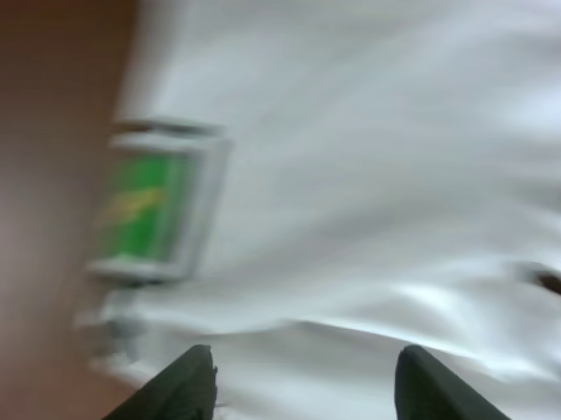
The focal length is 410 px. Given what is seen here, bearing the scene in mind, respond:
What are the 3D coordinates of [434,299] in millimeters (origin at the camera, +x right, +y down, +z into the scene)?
(80, 46, 206)

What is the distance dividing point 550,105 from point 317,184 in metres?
0.120

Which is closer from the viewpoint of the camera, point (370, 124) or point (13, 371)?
point (370, 124)

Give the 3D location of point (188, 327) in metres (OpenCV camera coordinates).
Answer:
(-0.050, 0.064, 0.228)

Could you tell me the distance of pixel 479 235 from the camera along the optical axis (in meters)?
0.200

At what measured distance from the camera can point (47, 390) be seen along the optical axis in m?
0.245

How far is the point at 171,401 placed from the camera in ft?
0.225

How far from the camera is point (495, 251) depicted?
0.655 feet

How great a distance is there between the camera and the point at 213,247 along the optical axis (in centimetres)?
22.3

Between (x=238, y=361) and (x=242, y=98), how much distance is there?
0.463 ft

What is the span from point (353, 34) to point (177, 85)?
9.4 cm

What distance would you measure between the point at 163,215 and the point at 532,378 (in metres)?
0.211

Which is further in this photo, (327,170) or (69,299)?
(69,299)

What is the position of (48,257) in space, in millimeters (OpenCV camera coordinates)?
(-130, 27, 238)

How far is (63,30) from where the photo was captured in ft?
0.746

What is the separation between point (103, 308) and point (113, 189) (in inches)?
2.65

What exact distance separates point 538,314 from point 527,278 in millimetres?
19

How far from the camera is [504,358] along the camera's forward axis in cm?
20.2

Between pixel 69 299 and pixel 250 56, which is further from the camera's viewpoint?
pixel 69 299

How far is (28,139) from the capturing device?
235 mm

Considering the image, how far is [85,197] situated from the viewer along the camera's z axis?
232 millimetres
